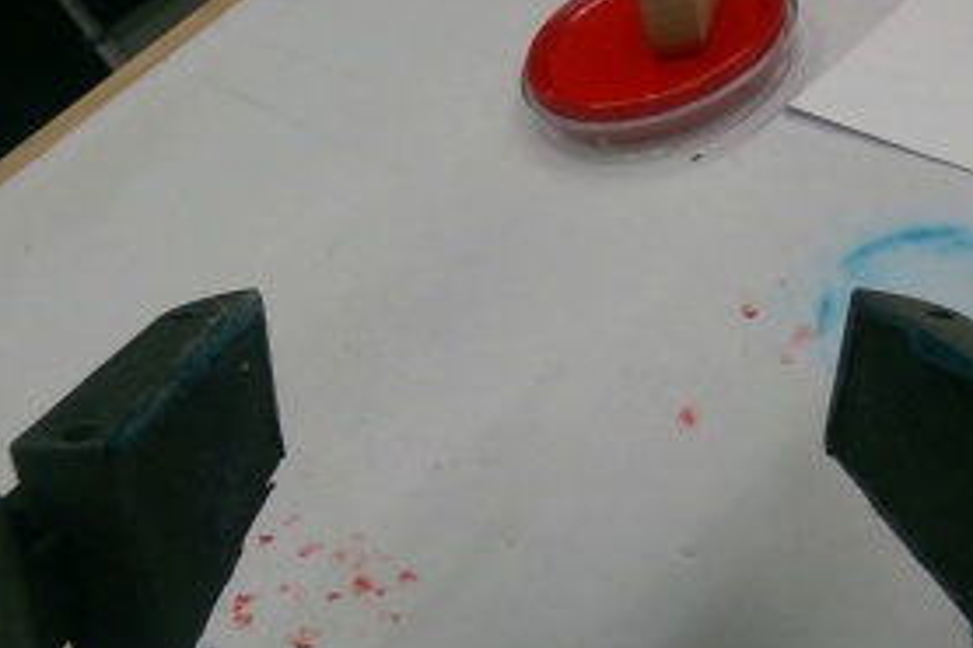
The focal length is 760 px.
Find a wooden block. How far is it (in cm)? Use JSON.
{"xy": [670, 15], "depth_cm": 19.9}
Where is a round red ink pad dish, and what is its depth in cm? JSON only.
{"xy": [614, 96], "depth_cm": 20.6}
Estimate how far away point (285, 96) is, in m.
0.313
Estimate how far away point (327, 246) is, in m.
0.239
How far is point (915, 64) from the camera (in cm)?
19.3
